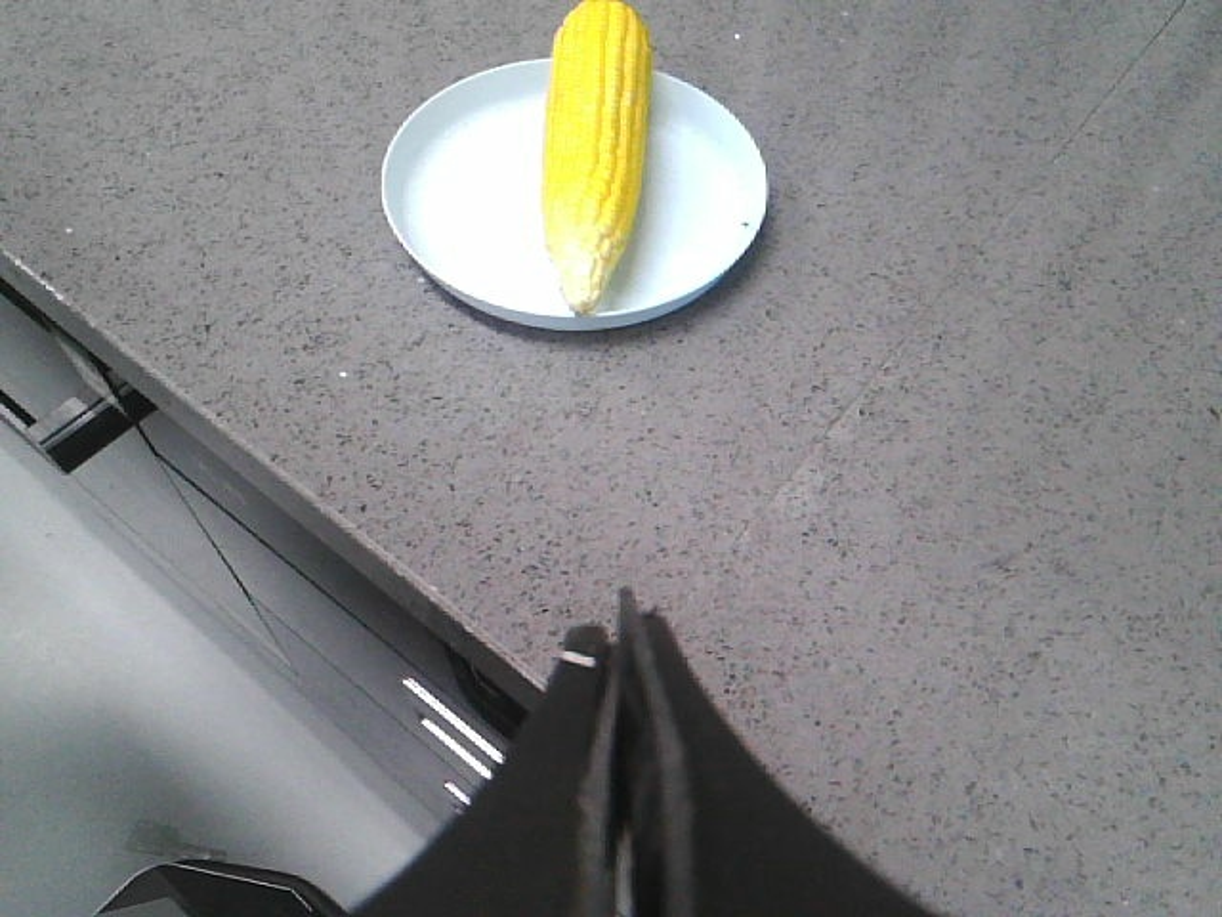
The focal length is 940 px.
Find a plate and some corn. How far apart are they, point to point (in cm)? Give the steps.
Plate: at (464, 161), depth ≈ 47.6 cm
Corn: at (600, 52), depth ≈ 44.3 cm
Gap in the image plane ≈ 8.0 cm
Depth gap = 47.6 - 44.3 = 3.3 cm
Total distance = √(gap in the image plane² + depth gap²) = √(8.0² + 3.3²) = 8.7 cm
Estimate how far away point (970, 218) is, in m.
0.473
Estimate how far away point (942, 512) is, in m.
0.374
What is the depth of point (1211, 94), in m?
0.541
